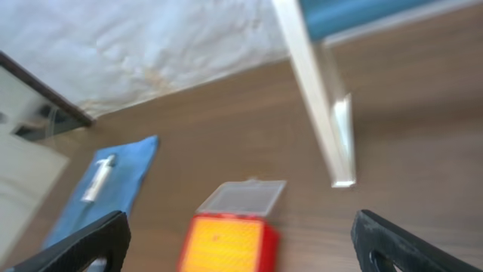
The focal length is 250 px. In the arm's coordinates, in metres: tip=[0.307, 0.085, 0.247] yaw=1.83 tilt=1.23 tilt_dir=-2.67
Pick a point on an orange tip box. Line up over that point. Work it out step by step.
Orange tip box: pixel (228, 243)
Spot straight below the gripper: below the picture
Gap right in the picture ≈ -0.140 m
Gap up in the picture ≈ 0.059 m
Picture right, in the arm's axes = (cos(yaw), sin(yaw)) = (cos(1.83), sin(1.83)) = (-0.256, 0.967)
Picture up, in the arm's axes = (-sin(yaw), cos(yaw)) = (-0.967, -0.256)
Move = gap right × picture right + gap up × picture up = -0.140 × (-0.256, 0.967) + 0.059 × (-0.967, -0.256) = (-0.021, -0.150) m
Target = tip + move = (0.307, 0.085) + (-0.021, -0.150) = (0.286, -0.065) m
Distance to move = √((-0.021)² + (-0.150)²) = 0.151 m
Lined up to begin with (within 0.02 m)? 0.151 ≥ 0.02, so no
